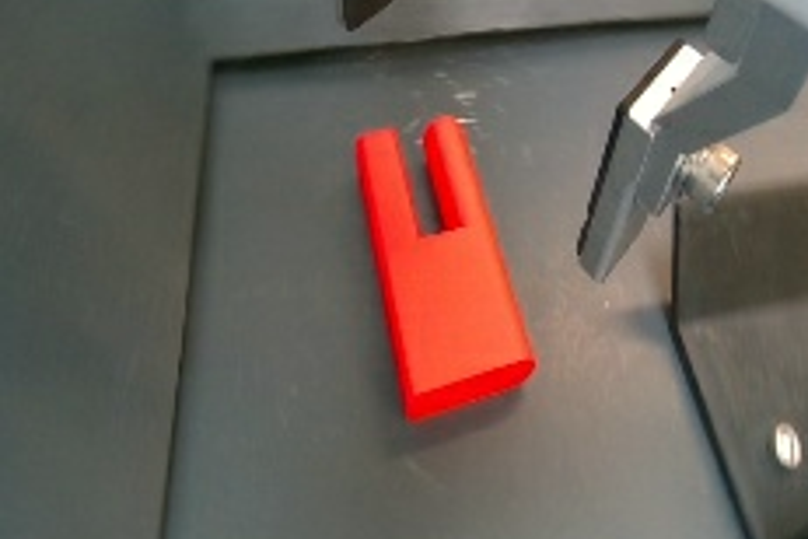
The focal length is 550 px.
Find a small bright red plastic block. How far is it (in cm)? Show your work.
Location: (456, 320)
Endpoints: (378, 279), (501, 253)
Size in pixels = √((501 − 378)² + (279 − 253)²) = 126 px
Real size ≈ 5.2 cm
Distance = focal length × real size ÷ size in pixels = 550 × 5.2 ÷ 126 = 22.7 cm
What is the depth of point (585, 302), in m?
0.243
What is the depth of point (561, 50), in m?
0.321
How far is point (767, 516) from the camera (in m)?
0.197
